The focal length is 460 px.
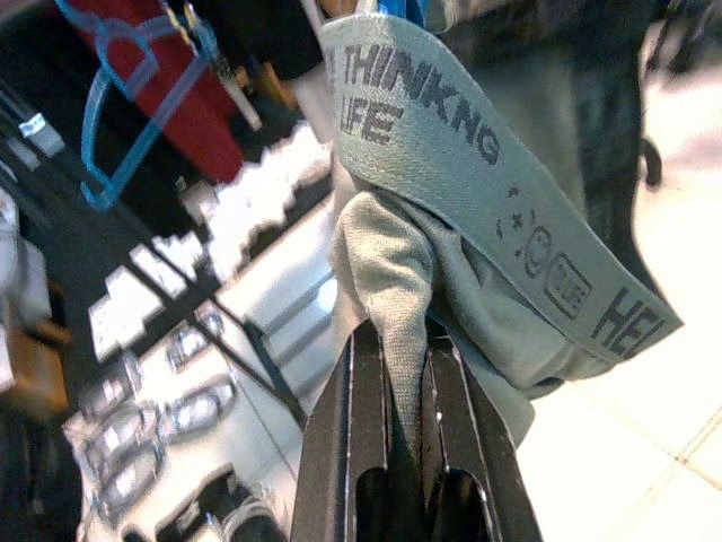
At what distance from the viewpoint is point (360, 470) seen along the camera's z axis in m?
0.063

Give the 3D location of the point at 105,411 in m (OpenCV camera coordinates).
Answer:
(-0.680, 0.378, 1.197)

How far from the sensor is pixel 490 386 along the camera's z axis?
0.121m

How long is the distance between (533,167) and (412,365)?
65 mm

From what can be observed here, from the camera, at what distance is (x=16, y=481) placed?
3.117 feet

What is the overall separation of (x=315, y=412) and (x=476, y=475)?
0.091 ft

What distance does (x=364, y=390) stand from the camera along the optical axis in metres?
0.075

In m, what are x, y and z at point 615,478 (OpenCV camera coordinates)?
(0.420, 0.348, 0.749)

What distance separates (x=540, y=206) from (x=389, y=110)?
5.2 centimetres

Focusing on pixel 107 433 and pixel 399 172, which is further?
pixel 107 433

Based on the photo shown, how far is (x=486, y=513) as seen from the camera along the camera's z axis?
61 millimetres

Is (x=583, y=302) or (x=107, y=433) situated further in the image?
(x=107, y=433)

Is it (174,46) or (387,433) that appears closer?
(387,433)

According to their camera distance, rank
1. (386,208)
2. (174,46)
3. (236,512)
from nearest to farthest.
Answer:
(386,208) < (174,46) < (236,512)

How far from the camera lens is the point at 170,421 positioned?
43.43 inches

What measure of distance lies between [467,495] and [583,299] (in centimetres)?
9.6

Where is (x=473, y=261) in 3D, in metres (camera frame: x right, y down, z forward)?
(0.027, -0.002, 0.110)

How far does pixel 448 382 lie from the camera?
0.077 m

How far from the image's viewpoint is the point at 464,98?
102 millimetres

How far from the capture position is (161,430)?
109.6cm

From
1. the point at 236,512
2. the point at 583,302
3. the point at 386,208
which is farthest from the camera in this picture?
the point at 236,512

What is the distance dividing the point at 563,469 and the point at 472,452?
85.1 centimetres

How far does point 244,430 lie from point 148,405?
31.5 centimetres
